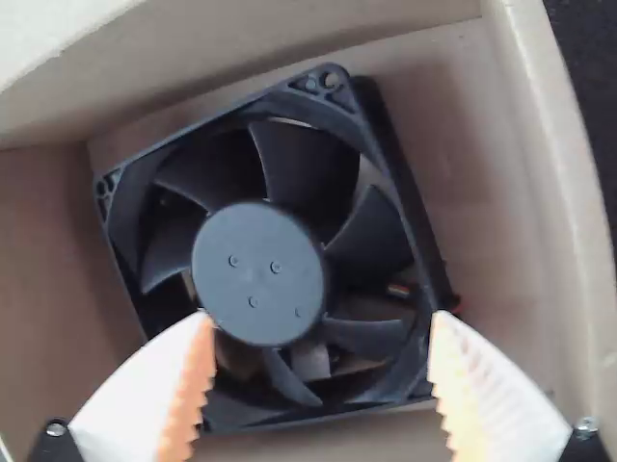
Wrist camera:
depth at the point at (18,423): 152mm
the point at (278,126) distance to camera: 157mm
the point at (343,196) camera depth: 164mm
